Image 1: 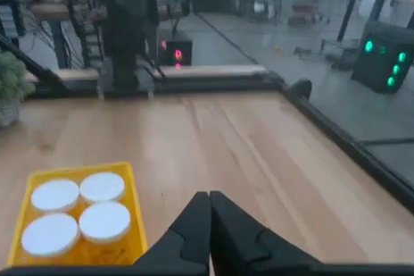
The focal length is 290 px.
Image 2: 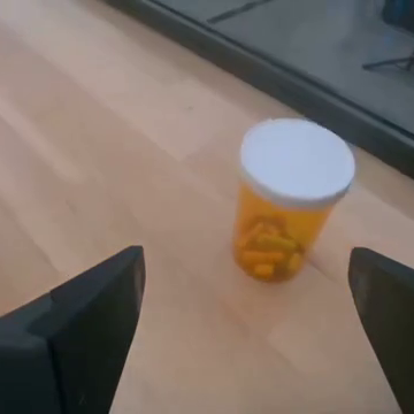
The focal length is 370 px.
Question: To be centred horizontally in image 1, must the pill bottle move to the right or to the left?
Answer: right

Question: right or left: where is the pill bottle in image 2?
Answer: right

